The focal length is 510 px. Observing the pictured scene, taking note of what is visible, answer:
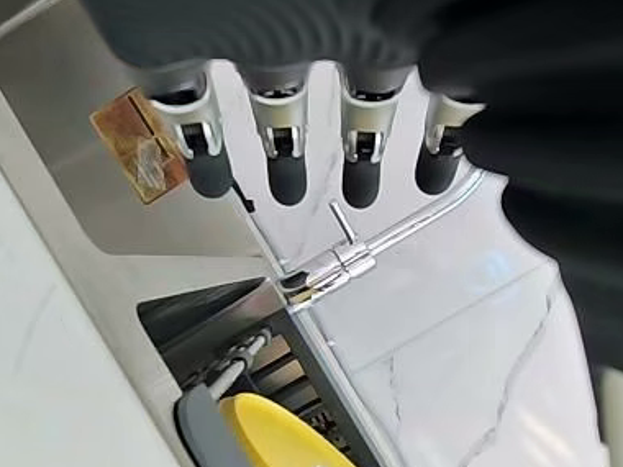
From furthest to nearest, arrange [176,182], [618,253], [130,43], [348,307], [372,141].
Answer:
[348,307] → [176,182] → [372,141] → [130,43] → [618,253]

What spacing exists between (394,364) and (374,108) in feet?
1.85

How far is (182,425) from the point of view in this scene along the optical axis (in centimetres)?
16.6

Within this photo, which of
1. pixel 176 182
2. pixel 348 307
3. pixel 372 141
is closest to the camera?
pixel 372 141

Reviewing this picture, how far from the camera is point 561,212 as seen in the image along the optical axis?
6.5 centimetres

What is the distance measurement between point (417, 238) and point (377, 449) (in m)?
0.28

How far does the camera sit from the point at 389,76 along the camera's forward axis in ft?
0.45

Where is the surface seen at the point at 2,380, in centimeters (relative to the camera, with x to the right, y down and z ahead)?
(-6.6, 3.2, 11.5)

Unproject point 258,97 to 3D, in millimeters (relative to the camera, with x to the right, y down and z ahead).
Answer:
(-15, -40, 155)

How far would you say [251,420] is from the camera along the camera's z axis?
11.37 inches

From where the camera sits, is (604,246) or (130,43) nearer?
(604,246)

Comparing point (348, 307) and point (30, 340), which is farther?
point (348, 307)

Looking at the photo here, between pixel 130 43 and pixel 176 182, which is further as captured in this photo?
pixel 176 182

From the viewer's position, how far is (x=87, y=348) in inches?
5.75

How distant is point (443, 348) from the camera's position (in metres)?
0.66

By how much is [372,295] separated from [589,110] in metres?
0.62

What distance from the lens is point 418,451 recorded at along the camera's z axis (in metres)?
0.66

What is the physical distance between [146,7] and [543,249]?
66 mm

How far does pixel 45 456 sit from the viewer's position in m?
0.11

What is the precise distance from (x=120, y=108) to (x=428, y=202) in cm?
37.7

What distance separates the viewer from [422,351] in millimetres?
662

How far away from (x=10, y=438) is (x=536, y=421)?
68.5cm

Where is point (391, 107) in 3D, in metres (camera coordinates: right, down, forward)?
(0.024, -0.038, 0.155)
